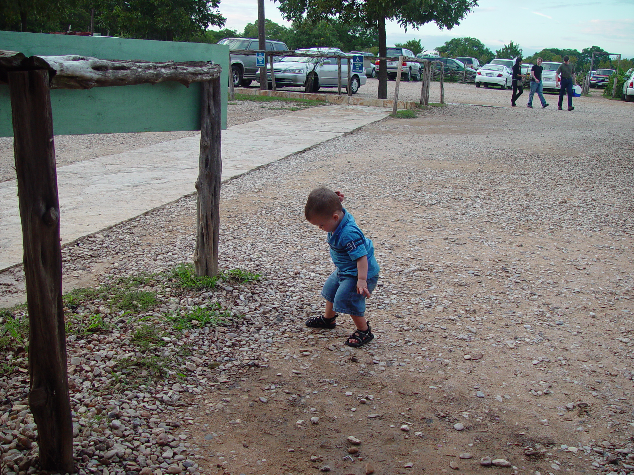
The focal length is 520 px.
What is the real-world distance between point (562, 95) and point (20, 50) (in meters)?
19.1

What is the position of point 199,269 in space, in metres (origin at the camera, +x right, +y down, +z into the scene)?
(-0.84, 0.23, 3.67)

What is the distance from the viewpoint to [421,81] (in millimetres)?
32719

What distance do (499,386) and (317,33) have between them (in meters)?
48.6

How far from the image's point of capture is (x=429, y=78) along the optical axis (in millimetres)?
16844

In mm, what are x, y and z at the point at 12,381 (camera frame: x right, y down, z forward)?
(-1507, 711, 2551)

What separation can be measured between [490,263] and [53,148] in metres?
3.66

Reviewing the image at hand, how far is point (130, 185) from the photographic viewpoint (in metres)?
6.45

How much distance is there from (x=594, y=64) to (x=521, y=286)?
158 feet

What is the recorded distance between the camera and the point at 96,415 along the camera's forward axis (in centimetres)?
238

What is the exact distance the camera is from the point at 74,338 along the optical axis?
2.93 metres

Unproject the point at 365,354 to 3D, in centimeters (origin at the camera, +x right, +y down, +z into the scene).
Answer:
(29, 70, 308)

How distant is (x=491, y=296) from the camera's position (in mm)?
3875

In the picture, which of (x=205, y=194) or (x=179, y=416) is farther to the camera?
(x=205, y=194)

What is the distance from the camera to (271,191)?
21.5 feet

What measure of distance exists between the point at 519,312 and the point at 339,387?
1606mm

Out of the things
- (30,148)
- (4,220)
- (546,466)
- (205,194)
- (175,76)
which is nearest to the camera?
(30,148)

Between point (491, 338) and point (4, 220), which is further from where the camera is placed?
point (4, 220)

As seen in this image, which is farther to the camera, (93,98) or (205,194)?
(205,194)

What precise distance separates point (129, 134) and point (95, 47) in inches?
323

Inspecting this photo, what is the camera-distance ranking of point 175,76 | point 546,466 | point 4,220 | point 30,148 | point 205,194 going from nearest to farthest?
point 30,148
point 546,466
point 175,76
point 205,194
point 4,220

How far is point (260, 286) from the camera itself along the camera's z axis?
12.6 feet

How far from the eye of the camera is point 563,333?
133 inches
